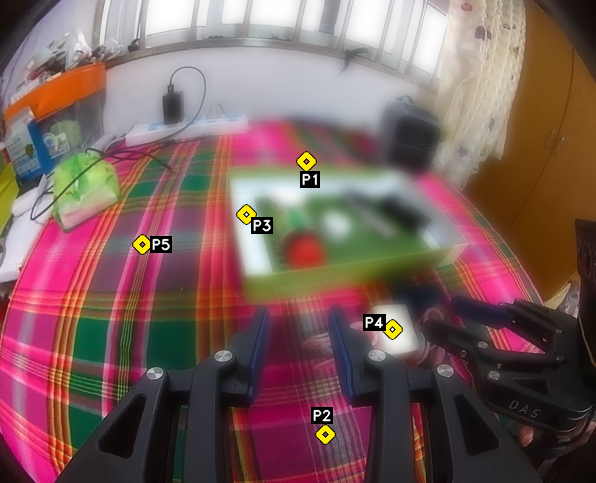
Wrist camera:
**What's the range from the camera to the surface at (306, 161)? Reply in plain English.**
That's 33.8 cm.

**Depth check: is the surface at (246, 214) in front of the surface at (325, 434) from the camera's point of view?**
nope

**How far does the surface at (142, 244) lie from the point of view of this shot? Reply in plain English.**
Roughly 18.2 cm from the viewpoint.

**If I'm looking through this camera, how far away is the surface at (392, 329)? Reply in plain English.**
Somewhere near 14.2 cm.

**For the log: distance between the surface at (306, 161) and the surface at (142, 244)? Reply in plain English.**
Best guess: 25.5 cm.

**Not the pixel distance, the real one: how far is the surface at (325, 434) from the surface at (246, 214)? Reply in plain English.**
I get 20.3 cm.

